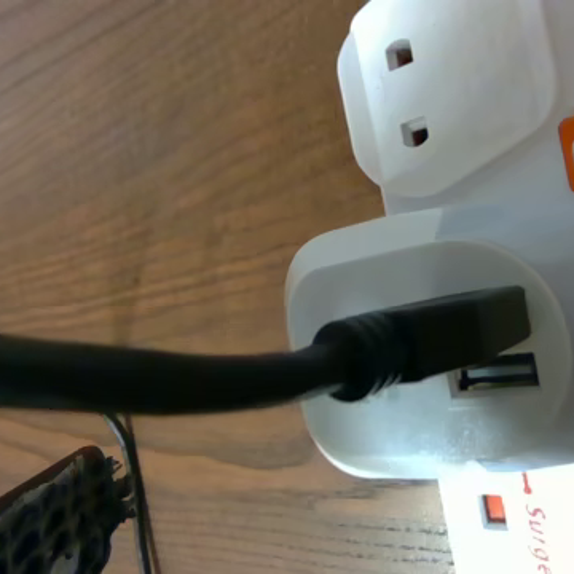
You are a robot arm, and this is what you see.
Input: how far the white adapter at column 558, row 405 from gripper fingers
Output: 3.9 cm
